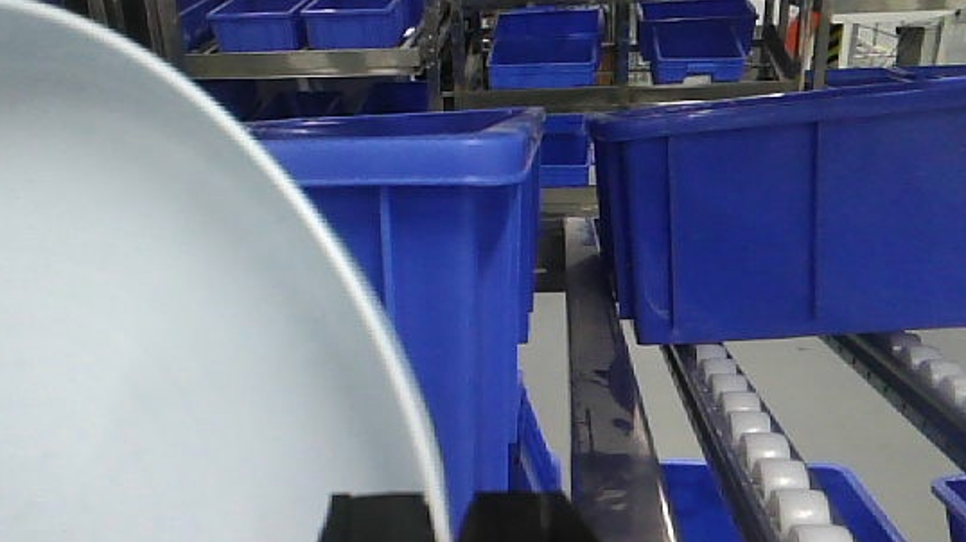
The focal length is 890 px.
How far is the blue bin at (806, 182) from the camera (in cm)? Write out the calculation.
True span ≈ 18.0 cm
Endpoints: (801, 93), (816, 335)
Span in the image = √((816 - 801)² + (335 - 93)²) = 242 px
Depth = focal length · true span / span in the image = 890 · 18.0 / 242 = 66.2 cm
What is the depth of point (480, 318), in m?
0.299
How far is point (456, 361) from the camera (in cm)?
29.4
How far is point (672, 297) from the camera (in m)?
0.682
